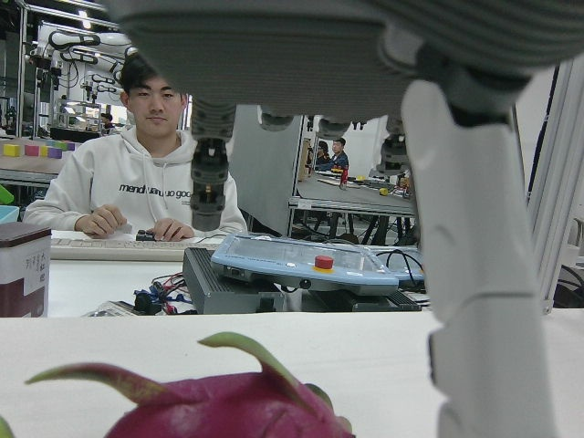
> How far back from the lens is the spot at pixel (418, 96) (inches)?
~3.1 inches
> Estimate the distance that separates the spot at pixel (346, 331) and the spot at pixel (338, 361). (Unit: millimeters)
~72 millimeters
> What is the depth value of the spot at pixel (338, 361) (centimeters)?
~42.1 centimeters
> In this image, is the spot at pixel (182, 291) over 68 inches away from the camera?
no
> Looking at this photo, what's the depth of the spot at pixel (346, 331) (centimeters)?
~49.0 centimeters
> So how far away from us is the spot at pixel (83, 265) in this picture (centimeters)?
~83.0 centimeters
